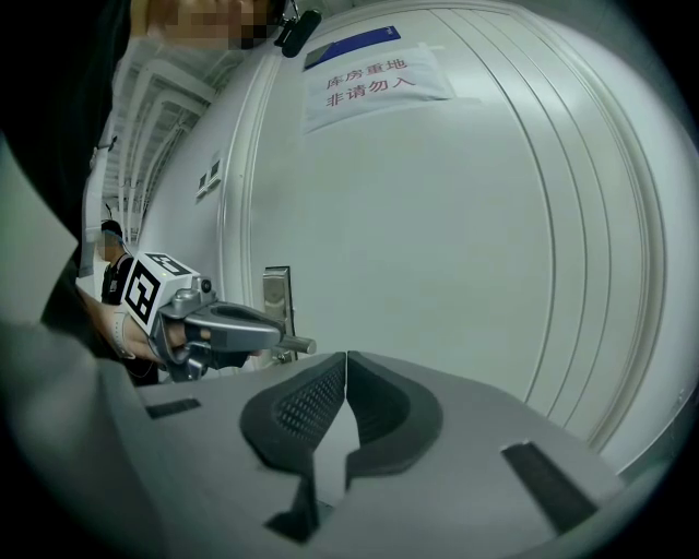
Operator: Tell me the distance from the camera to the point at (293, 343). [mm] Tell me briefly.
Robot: Around 242 mm.
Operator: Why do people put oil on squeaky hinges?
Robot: Oil reduces the friction that makes the hinges squeak.
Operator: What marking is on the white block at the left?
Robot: Black-and-white square marker patterns.
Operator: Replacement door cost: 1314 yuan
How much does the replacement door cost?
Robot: The replacement door costs 1314 yuan.
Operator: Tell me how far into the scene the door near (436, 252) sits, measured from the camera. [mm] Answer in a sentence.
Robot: That's 218 mm.
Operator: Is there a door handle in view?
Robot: Yes, a metal one.
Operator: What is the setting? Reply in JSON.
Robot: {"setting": "indoors, in front of a closed white door"}
